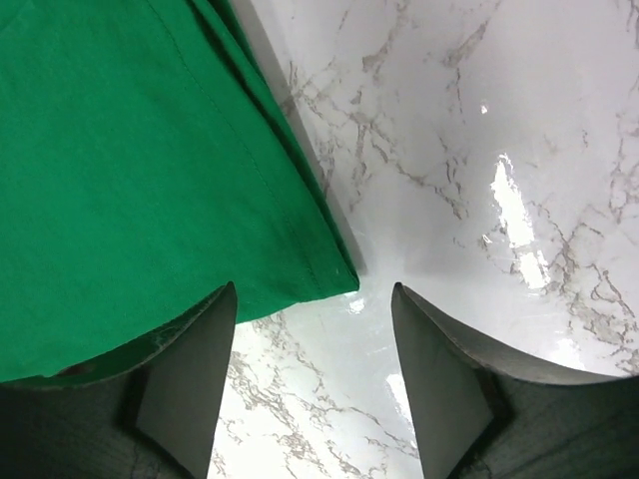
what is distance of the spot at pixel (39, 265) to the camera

21.6 cm

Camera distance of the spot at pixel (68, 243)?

20.3 cm

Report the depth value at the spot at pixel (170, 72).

15.1 cm

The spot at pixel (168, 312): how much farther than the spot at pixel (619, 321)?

5.4 cm

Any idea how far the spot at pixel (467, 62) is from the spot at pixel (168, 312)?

17.5 cm

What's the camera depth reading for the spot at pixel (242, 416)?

22.4 cm

